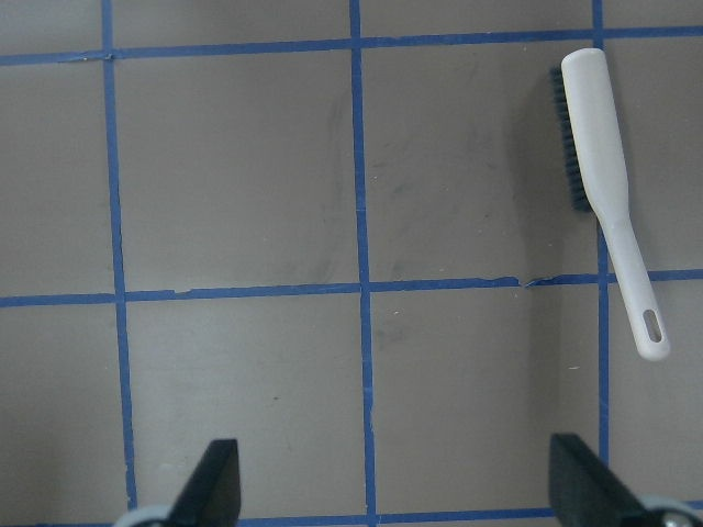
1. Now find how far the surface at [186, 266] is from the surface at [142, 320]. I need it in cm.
about 7.1 centimetres
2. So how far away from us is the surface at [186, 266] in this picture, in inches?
about 20.0 inches
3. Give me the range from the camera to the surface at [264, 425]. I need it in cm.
about 51.8 centimetres
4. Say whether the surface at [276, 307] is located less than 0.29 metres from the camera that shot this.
no
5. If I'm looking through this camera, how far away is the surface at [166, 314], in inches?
about 20.1 inches
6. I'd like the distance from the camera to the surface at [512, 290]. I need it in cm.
about 51.0 centimetres
